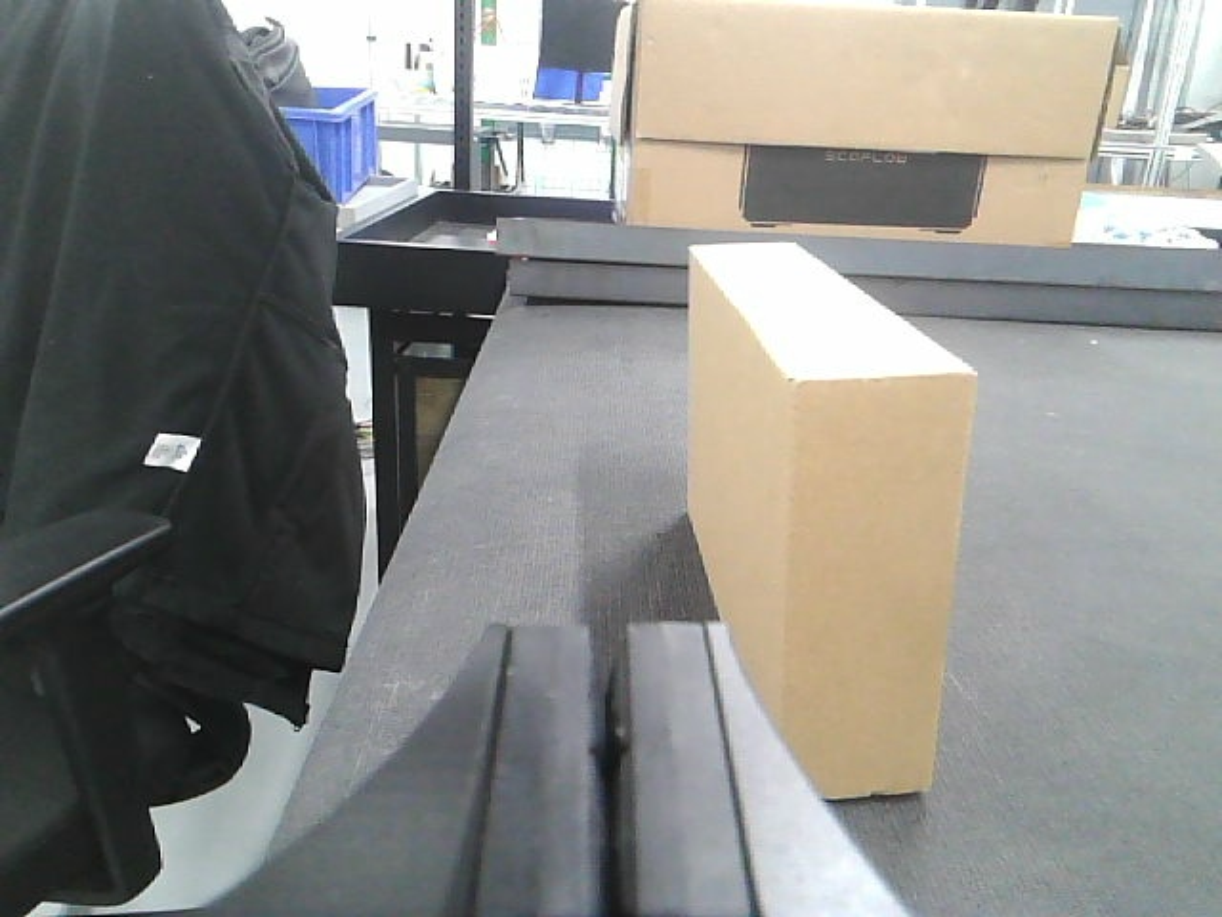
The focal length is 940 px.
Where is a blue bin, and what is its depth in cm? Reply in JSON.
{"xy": [337, 132], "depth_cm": 171.2}
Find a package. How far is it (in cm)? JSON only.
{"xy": [791, 115], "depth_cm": 96.8}
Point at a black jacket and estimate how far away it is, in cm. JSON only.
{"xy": [167, 214], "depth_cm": 82.2}
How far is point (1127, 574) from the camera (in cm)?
48.2
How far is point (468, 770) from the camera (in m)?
0.081
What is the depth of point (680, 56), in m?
0.951
